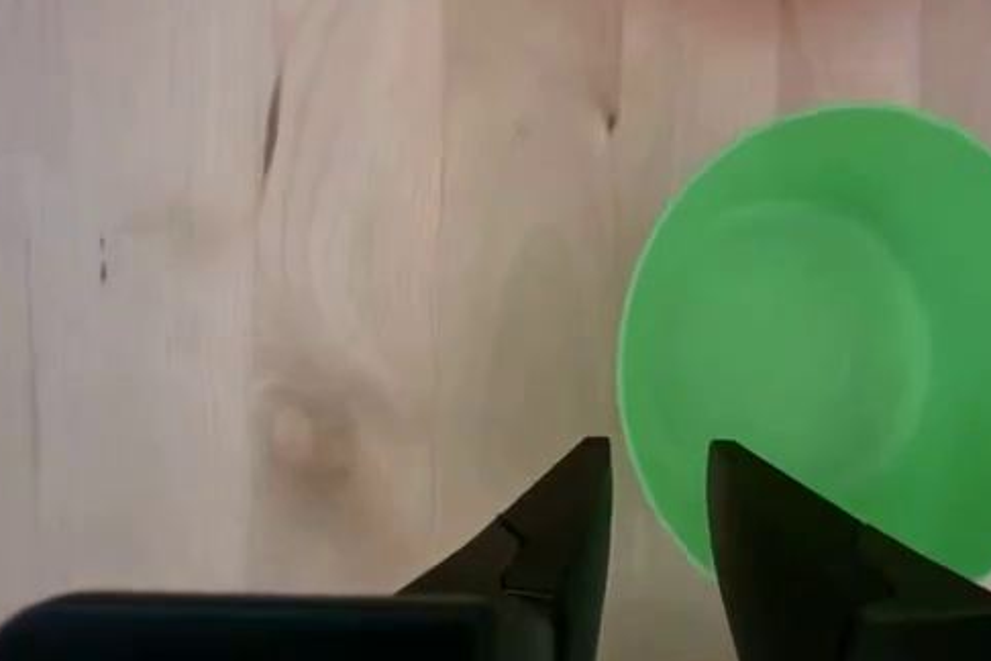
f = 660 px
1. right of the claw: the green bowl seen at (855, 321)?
yes
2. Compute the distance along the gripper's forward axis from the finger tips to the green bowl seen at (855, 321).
approximately 9.2 cm
